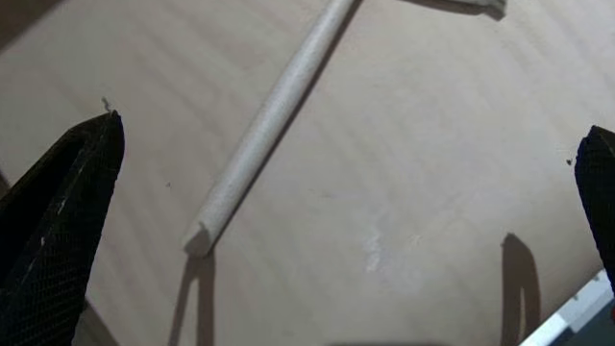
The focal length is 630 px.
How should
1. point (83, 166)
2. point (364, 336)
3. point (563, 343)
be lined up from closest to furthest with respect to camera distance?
point (83, 166) → point (364, 336) → point (563, 343)

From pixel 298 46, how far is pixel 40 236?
143mm

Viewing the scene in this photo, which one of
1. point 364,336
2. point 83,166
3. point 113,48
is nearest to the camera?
point 83,166

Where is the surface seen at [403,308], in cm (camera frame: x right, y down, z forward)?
(3.0, 4.2, 19.6)

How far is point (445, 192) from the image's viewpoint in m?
0.202

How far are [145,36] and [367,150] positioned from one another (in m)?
0.092

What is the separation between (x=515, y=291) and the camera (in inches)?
7.76

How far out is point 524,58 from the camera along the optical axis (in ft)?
0.684

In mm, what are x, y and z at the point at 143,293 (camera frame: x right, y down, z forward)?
(-54, 40, 206)

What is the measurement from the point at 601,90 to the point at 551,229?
48 millimetres

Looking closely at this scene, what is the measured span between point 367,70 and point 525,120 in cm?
5.4

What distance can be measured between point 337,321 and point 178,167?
7.4 cm

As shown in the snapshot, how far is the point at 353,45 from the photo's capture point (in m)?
0.217

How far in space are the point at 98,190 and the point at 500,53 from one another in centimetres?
15.0

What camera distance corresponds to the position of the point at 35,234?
0.088 metres

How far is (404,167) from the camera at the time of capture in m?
0.205

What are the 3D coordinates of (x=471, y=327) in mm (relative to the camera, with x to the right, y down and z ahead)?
(51, 48, 196)

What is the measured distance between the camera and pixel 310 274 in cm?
20.1

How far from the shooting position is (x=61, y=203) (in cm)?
9.2

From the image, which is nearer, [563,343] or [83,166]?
[83,166]

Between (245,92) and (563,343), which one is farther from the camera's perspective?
(563,343)

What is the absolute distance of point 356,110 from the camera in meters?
0.211

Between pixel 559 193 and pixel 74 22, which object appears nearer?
pixel 559 193
